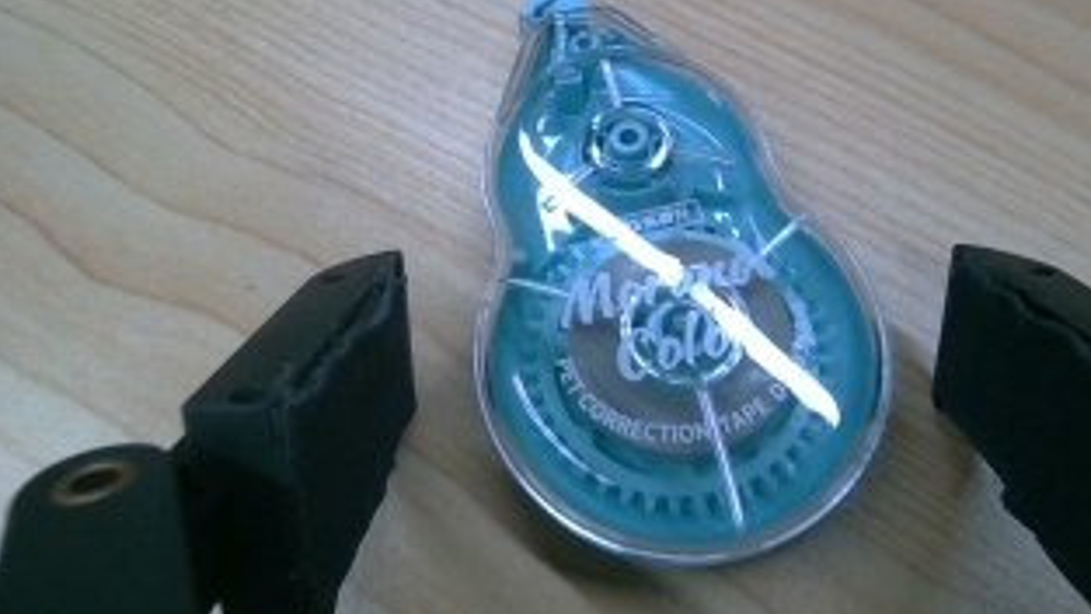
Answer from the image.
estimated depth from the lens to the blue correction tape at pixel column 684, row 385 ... 9.0 cm
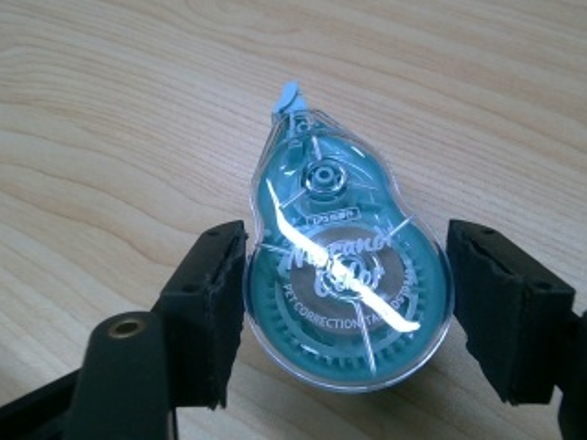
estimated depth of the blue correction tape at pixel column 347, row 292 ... 7.9 cm
